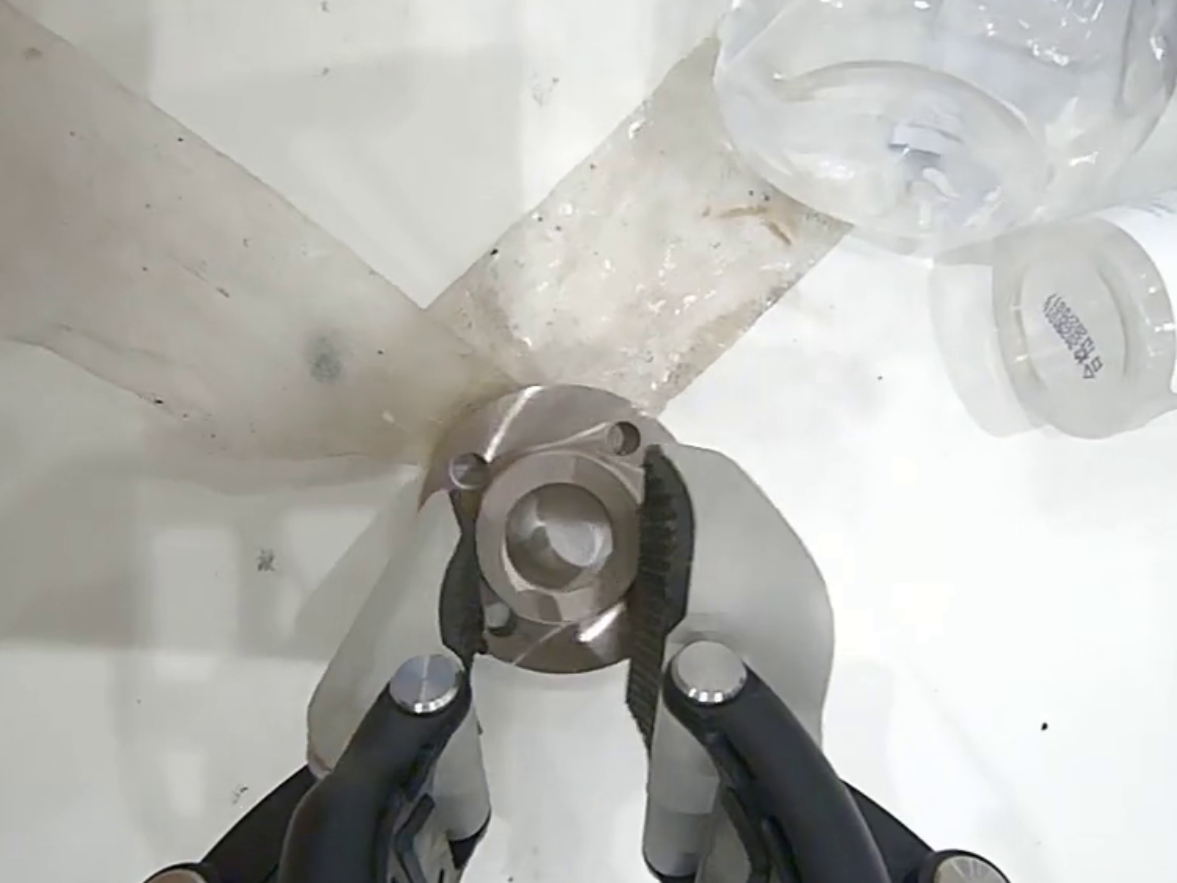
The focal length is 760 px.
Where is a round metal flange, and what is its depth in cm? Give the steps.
Location: (546, 471)
Edges: (508, 662), (561, 385)
Size in the image = √((561 - 508)² + (662 - 385)²) = 282 px
Real size ≈ 4.4 cm
Depth = focal length × real size / size in the image = 760 × 4.4 / 282 = 11.9 cm
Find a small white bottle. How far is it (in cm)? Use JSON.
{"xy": [1129, 316], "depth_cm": 11.9}
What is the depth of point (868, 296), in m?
0.153
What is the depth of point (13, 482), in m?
0.146
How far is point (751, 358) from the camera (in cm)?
15.2
